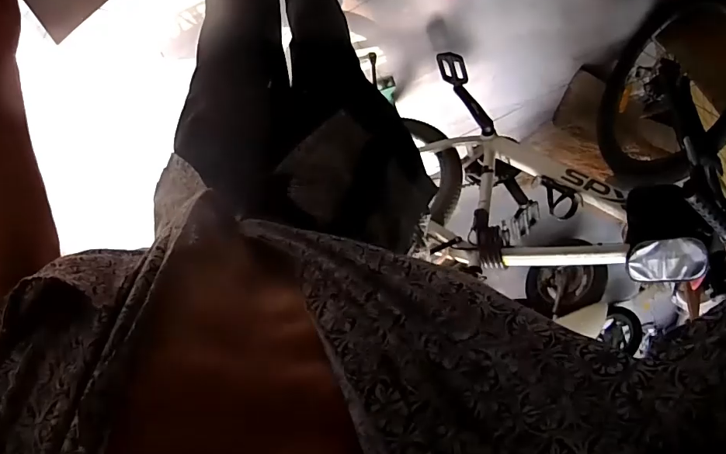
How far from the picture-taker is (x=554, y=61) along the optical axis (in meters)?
1.393

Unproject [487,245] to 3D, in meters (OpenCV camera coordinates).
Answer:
(0.272, 0.046, 1.012)

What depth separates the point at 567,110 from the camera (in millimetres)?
1556

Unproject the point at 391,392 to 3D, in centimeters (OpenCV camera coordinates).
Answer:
(1.6, 7.6, 21.2)

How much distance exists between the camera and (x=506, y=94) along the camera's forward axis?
4.678 feet

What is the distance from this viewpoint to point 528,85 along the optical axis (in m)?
1.427

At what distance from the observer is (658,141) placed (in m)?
1.211

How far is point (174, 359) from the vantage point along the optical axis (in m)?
0.213

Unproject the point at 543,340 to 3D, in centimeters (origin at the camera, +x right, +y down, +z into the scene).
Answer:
(10.3, 6.4, 24.8)

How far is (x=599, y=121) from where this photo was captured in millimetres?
1438

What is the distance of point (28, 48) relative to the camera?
125.4 cm

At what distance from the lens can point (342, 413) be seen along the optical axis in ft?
0.658
